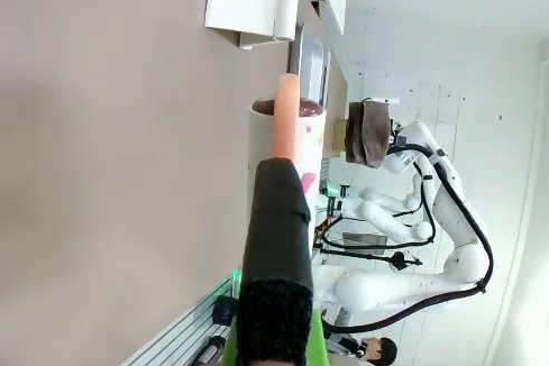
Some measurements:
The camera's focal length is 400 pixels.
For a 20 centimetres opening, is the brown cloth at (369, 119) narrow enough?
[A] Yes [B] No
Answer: [A]
